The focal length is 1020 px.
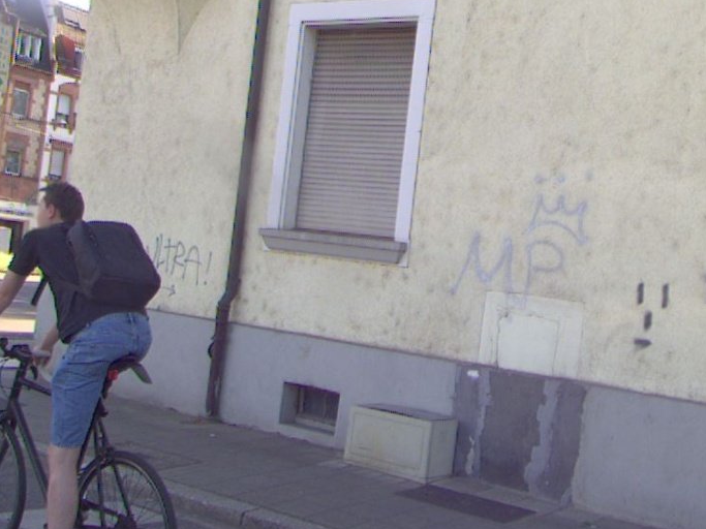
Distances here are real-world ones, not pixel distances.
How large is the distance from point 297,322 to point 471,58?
103 inches

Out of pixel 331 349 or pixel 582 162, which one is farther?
pixel 331 349

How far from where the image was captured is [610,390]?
696 centimetres

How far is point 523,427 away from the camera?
7.31 metres

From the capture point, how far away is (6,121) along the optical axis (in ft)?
220

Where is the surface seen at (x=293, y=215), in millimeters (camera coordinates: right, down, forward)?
(-498, -409, 9040)

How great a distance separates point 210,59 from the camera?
9.67 meters

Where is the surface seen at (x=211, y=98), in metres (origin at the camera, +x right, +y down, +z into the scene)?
(-1.26, -1.46, 9.61)

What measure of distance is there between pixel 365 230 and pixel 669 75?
2874 mm

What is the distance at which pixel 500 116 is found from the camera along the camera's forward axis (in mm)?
7728

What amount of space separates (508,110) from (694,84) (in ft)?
4.72

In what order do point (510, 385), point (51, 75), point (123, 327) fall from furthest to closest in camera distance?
point (51, 75) > point (510, 385) > point (123, 327)

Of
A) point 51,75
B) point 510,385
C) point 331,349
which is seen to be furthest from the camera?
point 51,75

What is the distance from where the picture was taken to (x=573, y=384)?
7139mm

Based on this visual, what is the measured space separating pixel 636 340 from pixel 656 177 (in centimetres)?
110

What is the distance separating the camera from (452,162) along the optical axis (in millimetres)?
7966

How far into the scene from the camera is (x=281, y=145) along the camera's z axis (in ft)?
29.7

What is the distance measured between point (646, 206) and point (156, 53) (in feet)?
17.2

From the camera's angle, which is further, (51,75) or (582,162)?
(51,75)

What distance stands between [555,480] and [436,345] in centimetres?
143

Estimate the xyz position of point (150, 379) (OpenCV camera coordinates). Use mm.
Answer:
(-843, 473, 4441)

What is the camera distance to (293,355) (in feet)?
28.5
